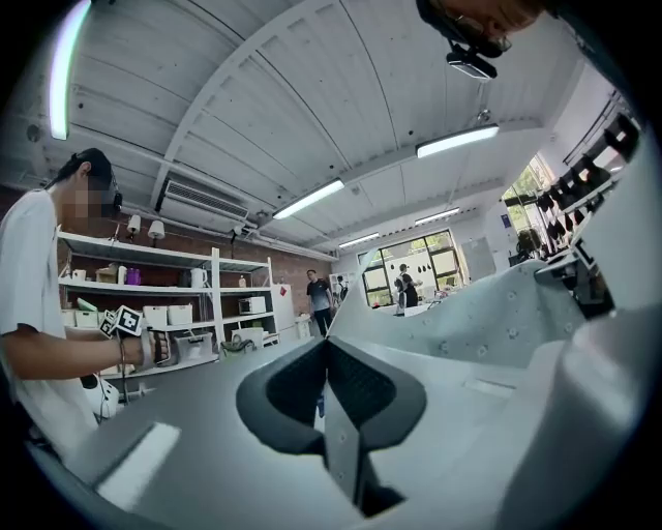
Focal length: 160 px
| the surface at x=286, y=131 depth from viewpoint | 1.38 metres. |
| further back: the surface at x=357, y=154 or the surface at x=258, y=310 | The surface at x=258, y=310. |
| the surface at x=456, y=222 depth value | 4.53 metres. |
| the surface at x=343, y=243 depth estimate | 4.66 metres. |
| the surface at x=232, y=225 / the surface at x=357, y=154 distance | 2.34 metres. |
| camera range to the surface at x=335, y=139 | 1.59 metres. |
| 3D distance between the surface at x=343, y=243 and the surface at x=335, y=139 | 3.23 metres. |
| sensor-to-surface at x=232, y=225 distance | 2.49 metres. |
